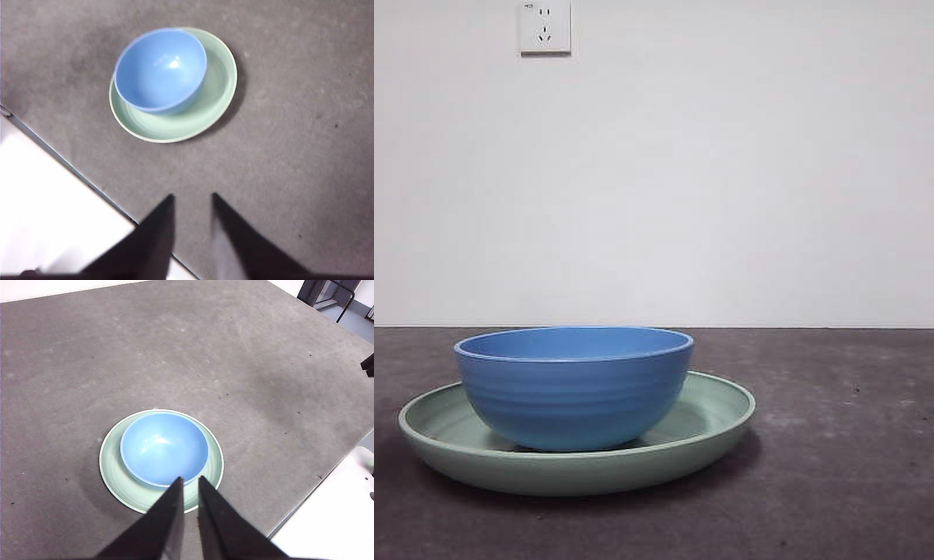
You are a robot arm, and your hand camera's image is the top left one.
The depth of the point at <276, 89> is 381 mm.
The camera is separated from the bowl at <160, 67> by 421 mm.
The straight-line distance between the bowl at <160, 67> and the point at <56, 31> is 269 mm.
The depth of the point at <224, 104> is 380 mm.
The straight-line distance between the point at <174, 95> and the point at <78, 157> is 176 mm.
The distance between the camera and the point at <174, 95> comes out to 406 mm.
